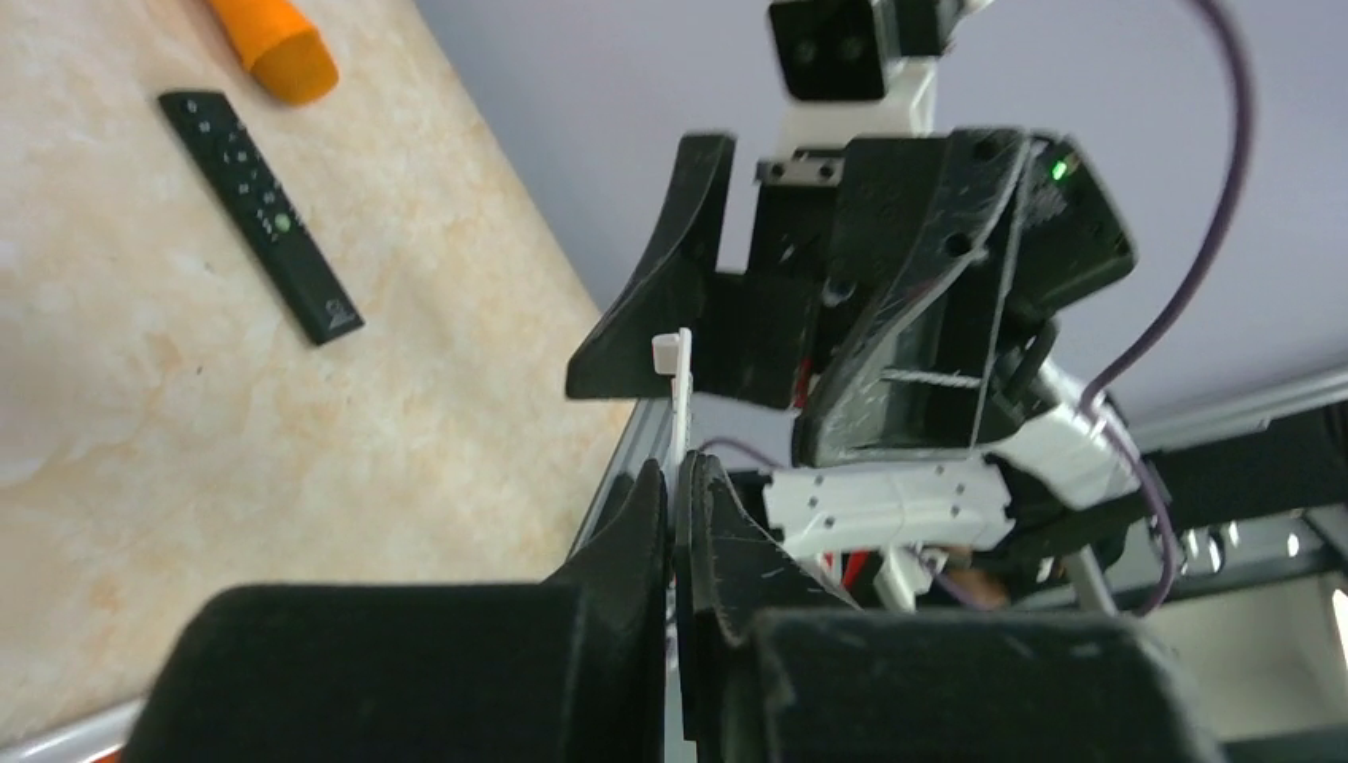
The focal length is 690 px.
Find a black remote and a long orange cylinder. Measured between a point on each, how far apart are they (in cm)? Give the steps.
Black remote: at (199, 110), depth: about 36.7 cm
Long orange cylinder: at (288, 62), depth: about 41.7 cm
Difference across the image: about 5.3 cm
Depth difference = 41.7 - 36.7 = 5.0 cm
Straight-line distance = sqrt(difference across the image^2 + depth difference^2) = sqrt(5.3^2 + 5.0^2) = 7.3 cm
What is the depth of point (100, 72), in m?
0.339
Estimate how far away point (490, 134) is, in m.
0.672
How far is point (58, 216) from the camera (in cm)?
30.0
